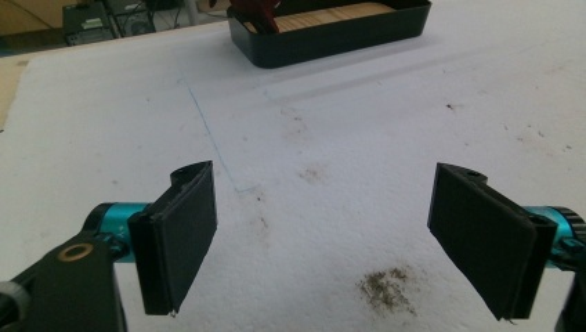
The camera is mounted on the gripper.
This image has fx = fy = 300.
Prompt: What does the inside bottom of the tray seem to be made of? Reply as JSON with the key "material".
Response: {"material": "wood"}

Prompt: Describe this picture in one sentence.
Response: Two black gripper fingers with teal parts are held over a white surface with dark smudges, and a dark tray with a reddish object in it sits at the far side.

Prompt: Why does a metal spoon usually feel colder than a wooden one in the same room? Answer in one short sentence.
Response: Metal draws heat away from your hand faster than wood does.

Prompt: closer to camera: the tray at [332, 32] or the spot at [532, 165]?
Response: the spot at [532, 165]

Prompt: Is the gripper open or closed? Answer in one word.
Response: Open

